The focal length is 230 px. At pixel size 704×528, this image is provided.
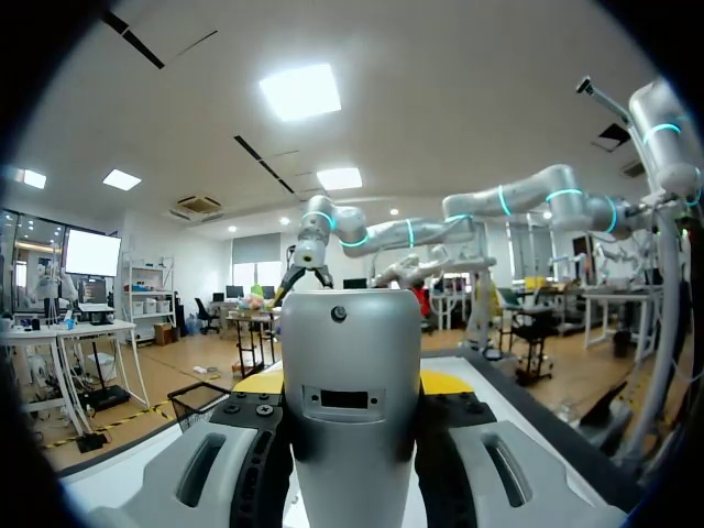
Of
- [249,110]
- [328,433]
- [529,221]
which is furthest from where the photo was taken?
[529,221]

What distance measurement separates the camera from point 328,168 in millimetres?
3002

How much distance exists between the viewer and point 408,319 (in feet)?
0.285

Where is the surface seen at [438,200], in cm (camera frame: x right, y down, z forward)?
(155.0, -136.5, 413.1)

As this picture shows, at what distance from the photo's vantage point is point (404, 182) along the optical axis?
11.472ft

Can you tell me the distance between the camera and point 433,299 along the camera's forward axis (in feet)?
15.742

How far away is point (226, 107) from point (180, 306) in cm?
425.9

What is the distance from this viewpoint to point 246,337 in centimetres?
421.9

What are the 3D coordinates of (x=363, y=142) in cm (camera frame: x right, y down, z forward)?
(7.2, -150.9, 241.7)

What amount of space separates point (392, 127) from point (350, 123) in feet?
1.465

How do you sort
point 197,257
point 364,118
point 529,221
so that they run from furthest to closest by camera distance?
point 197,257 → point 529,221 → point 364,118

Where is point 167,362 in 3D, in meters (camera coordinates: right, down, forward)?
(-2.632, 1.257, 2.252)

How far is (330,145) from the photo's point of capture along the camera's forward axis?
8.026 ft

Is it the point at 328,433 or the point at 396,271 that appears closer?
the point at 328,433

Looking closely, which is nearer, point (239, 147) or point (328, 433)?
point (328, 433)

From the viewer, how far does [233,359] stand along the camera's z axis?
2.912 meters

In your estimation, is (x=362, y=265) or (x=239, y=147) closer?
(x=239, y=147)

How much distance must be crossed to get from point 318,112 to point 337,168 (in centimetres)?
126.4

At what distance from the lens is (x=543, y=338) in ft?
5.441

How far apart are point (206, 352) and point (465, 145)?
482.1 centimetres

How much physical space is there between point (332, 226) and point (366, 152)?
2328mm

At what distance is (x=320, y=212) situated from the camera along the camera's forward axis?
0.714m

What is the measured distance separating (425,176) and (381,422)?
146.17 inches
